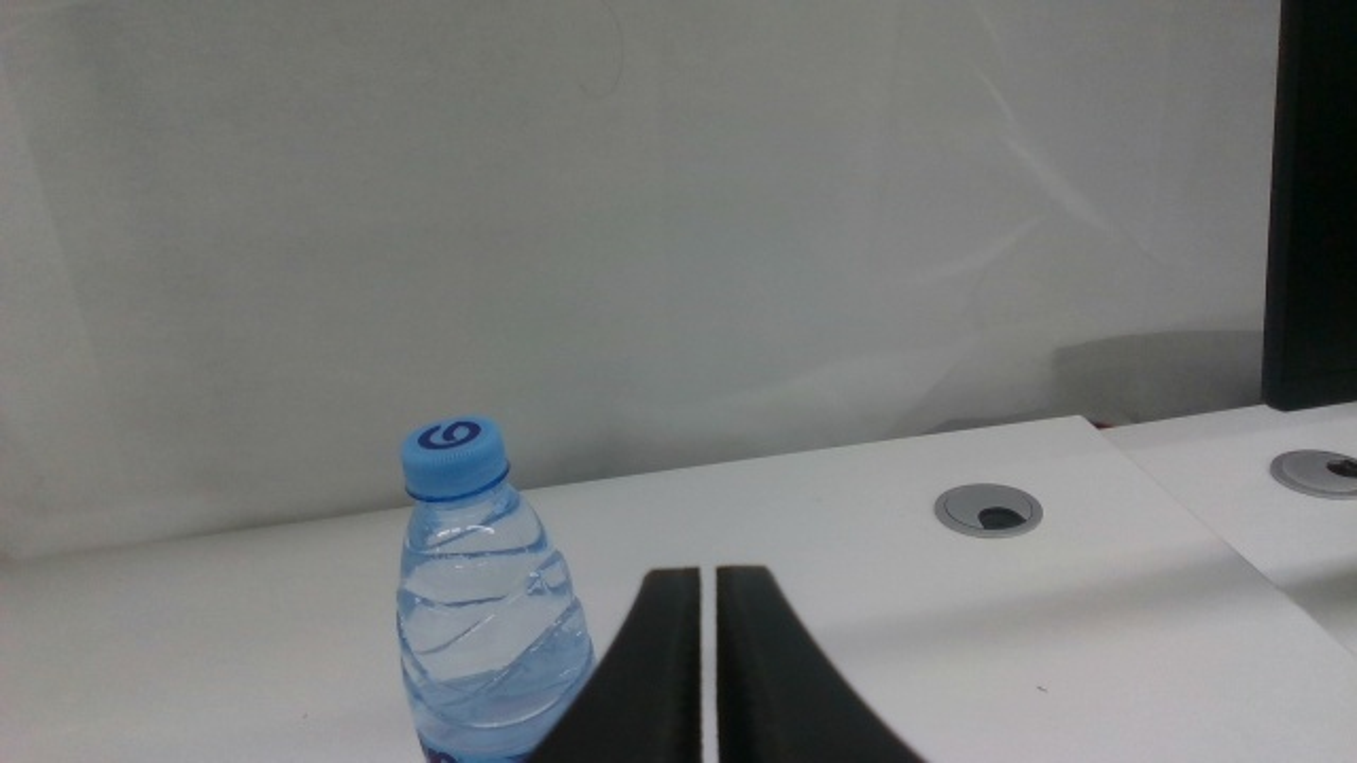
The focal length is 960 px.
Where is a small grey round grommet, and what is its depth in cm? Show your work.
Position in the image: (982, 509)
Edge pixels: (936, 510), (1042, 510)
Apparent size = 1042 - 936 = 106 px
Physical size ~ 5.6 cm
Distance = focal length * physical size / apparent size = 960 * 5.6 / 106 = 50.7 cm
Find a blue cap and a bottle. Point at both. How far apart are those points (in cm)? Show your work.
Blue cap: at (454, 463), depth ~ 27.7 cm
Bottle: at (497, 647), depth ~ 29.1 cm
Difference across the image ~ 5.8 cm
Depth difference = 29.1 - 27.7 = 1.4 cm
Distance = sqrt(difference across the image**2 + depth difference**2) = sqrt(5.8**2 + 1.4**2) = 6.0 cm
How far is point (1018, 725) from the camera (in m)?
0.374
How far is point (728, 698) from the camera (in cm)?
9.3
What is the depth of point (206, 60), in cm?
50.3
